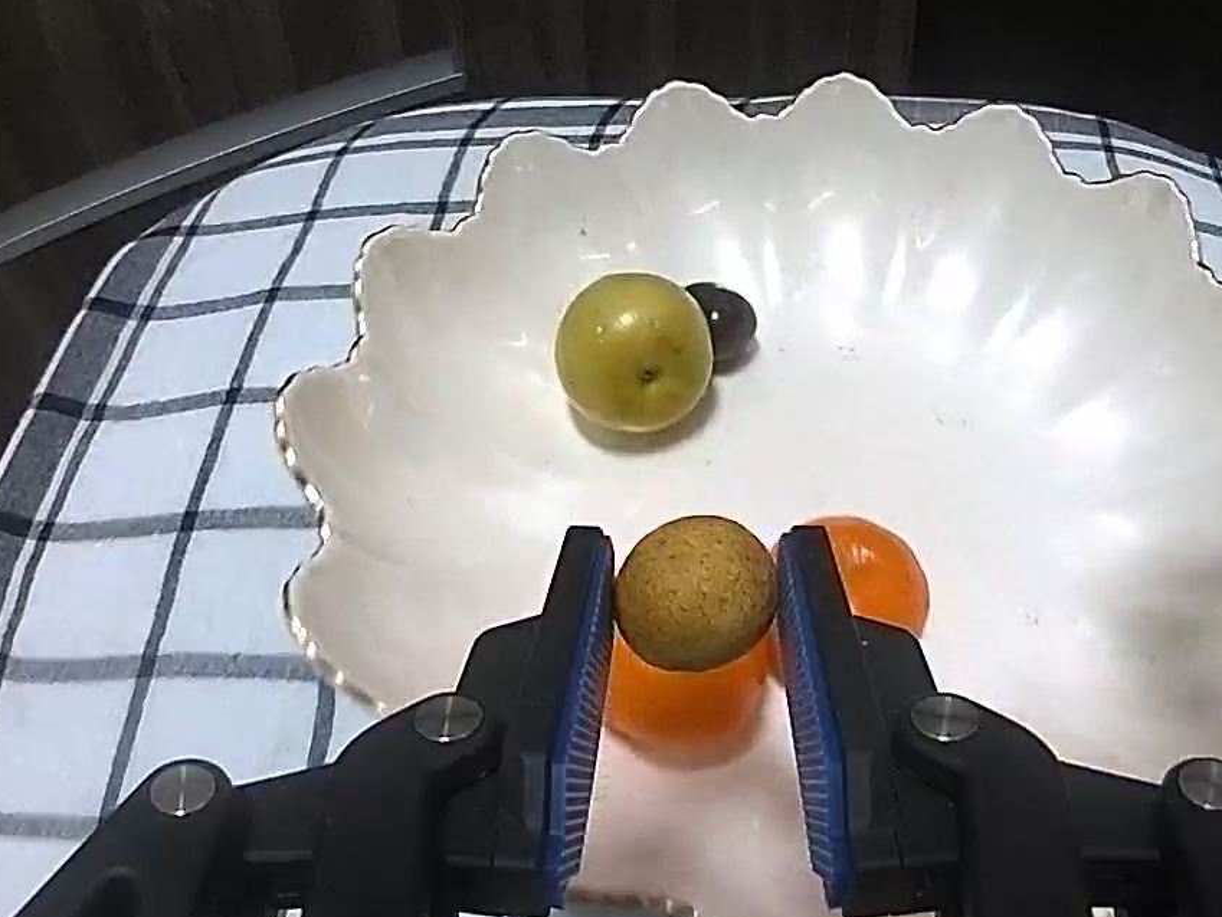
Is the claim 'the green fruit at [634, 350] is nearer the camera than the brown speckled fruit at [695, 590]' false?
yes
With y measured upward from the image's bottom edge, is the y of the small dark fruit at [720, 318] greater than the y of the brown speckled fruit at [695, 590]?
yes
